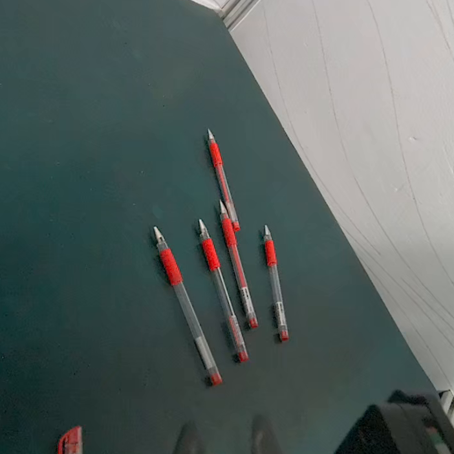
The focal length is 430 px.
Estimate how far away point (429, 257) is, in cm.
66.2
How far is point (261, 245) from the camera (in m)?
0.50
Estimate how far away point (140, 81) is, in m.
0.50
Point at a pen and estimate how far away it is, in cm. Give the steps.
Location: (205, 240)
Edges: (200, 221), (244, 361)
Apparent size = sqrt((244 - 200)**2 + (361 - 221)**2) = 147 px
Actual size ~ 13.2 cm
Depth = focal length * actual size / apparent size = 430 * 13.2 / 147 = 38.6 cm
